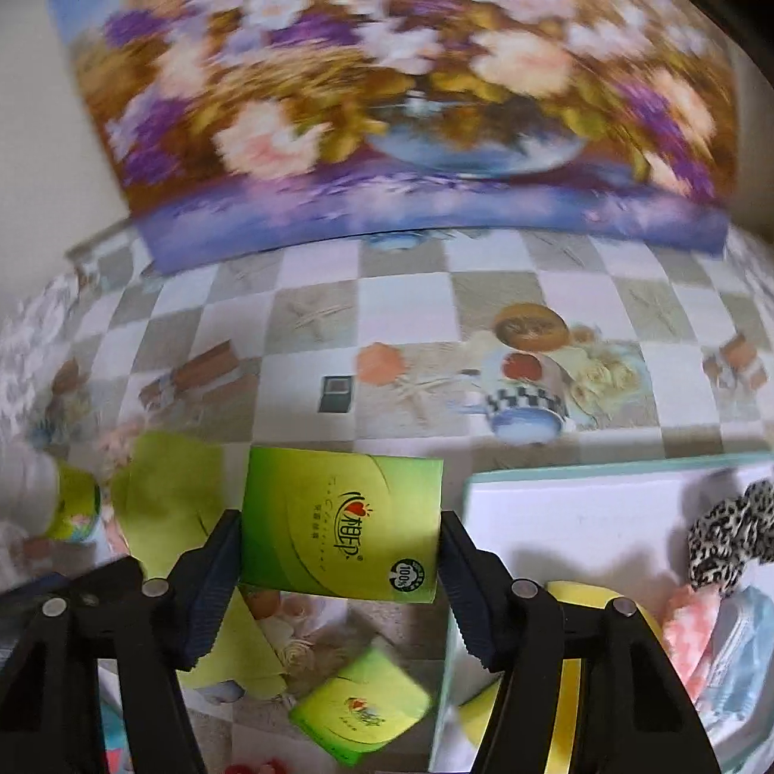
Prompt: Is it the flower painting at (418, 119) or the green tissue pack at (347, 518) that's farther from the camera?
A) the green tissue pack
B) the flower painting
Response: B

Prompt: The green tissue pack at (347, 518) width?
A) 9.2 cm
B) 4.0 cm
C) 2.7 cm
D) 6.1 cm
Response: D

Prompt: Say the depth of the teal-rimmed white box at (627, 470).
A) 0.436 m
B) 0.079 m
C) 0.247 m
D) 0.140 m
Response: D

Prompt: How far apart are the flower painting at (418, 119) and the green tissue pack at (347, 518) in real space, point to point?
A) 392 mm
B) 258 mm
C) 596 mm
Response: B

